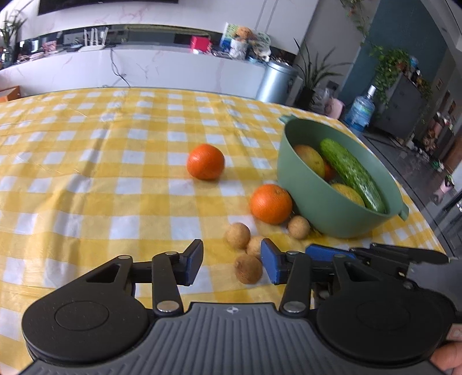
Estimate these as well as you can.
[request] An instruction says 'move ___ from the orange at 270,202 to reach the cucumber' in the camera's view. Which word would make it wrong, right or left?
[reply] left
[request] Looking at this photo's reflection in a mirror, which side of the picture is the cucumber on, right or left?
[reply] left
